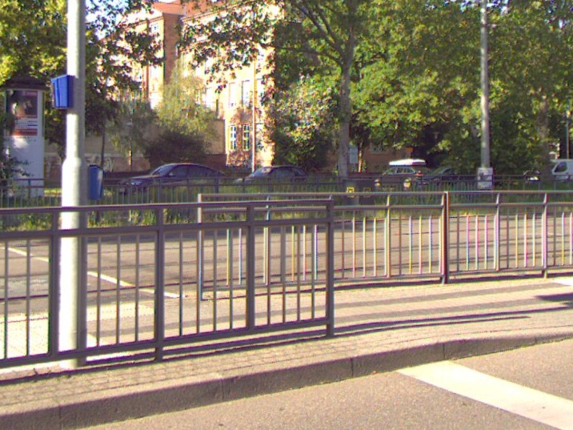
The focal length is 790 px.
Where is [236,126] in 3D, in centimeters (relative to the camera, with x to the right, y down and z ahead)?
(-523, -858, 7946)

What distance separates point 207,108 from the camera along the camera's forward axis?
2921 inches

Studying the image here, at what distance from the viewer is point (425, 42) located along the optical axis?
149 ft

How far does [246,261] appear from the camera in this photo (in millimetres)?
9730

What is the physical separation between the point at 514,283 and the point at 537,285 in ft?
0.71

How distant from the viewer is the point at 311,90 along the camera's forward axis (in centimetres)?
5523

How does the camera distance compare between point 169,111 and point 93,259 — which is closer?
point 93,259

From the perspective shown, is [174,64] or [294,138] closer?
[294,138]

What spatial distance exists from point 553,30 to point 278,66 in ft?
42.8

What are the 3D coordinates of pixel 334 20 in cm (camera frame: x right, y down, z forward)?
(227, -893, 3751)

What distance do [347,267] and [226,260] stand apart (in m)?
1.53

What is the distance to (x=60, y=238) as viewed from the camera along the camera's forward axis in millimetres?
4666

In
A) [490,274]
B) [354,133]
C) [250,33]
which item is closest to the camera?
[490,274]

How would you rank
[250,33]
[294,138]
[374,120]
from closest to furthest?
[250,33] < [294,138] < [374,120]

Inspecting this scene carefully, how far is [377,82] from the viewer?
58.1 metres

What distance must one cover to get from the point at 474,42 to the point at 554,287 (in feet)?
107

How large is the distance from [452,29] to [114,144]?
3540 centimetres

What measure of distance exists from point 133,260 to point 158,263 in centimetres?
46

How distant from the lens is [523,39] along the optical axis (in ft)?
125

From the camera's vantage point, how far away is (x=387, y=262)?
964 centimetres

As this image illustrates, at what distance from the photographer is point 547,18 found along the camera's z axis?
37.3 m

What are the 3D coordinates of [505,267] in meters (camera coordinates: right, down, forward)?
(2.49, 0.55, 9.57)

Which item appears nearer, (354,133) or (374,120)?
(374,120)
